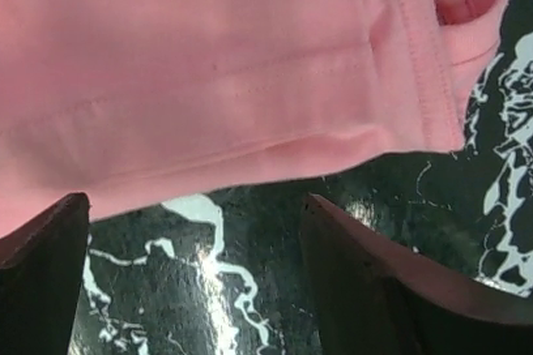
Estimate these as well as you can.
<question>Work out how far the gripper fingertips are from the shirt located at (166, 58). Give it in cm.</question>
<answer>4.4</answer>
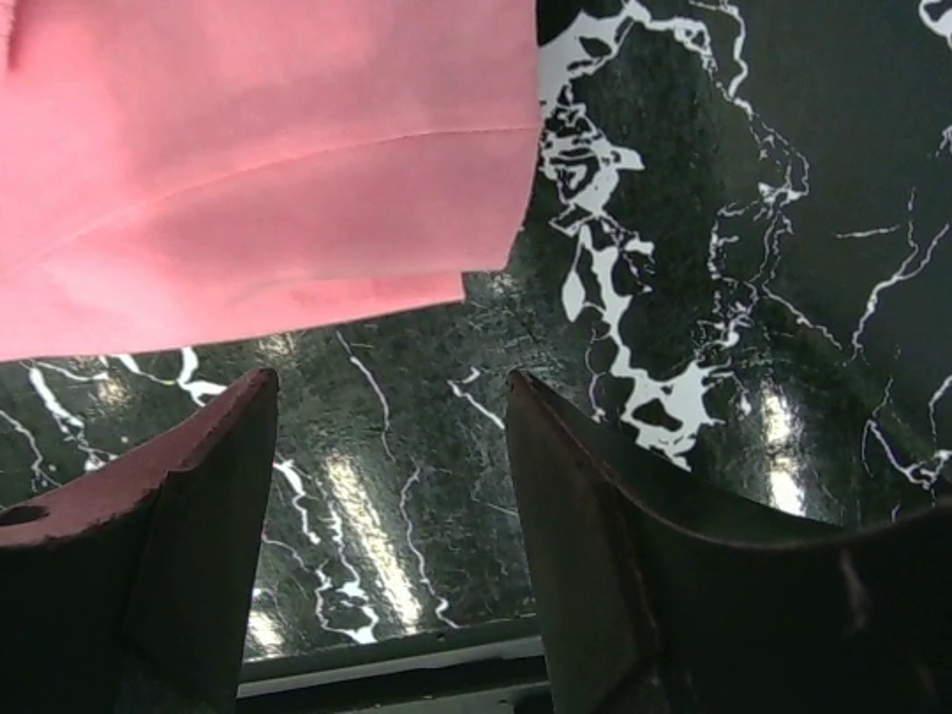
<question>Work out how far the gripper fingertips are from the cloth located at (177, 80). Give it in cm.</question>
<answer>9.3</answer>
